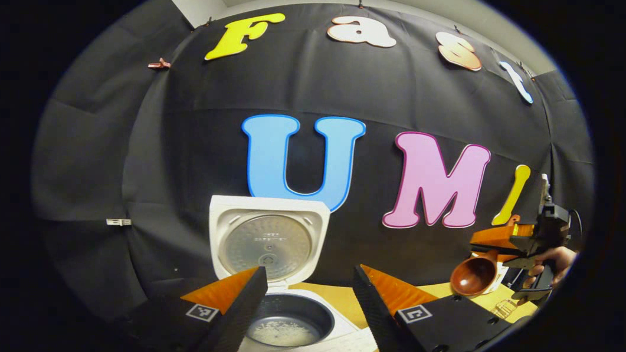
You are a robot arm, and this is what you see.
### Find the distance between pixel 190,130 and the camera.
53.1cm

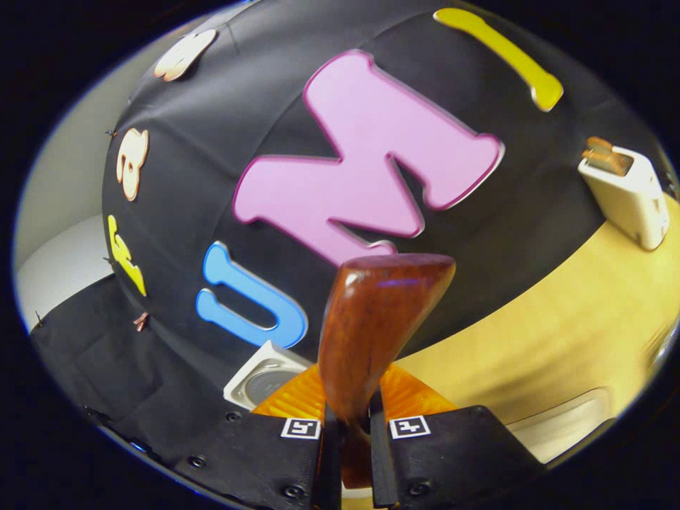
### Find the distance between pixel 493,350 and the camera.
38.2cm

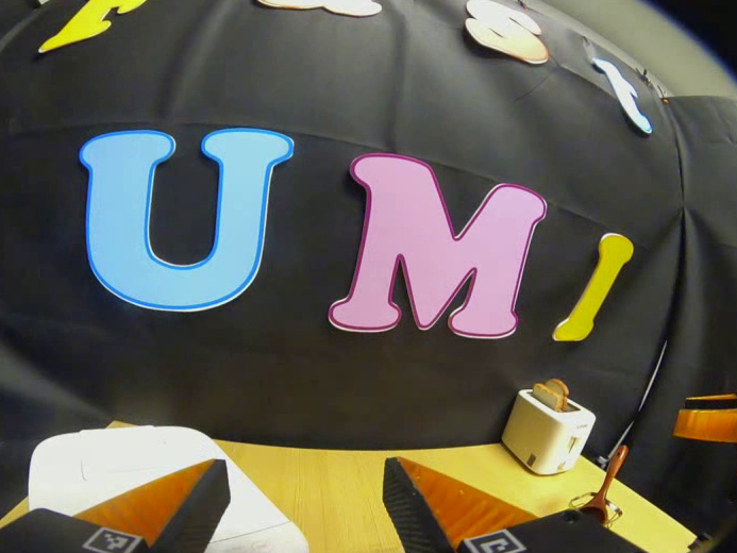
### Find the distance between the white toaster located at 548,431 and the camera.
56.5cm

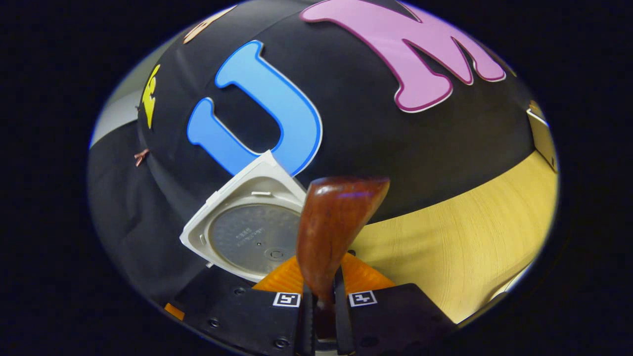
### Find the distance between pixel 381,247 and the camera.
41.6cm

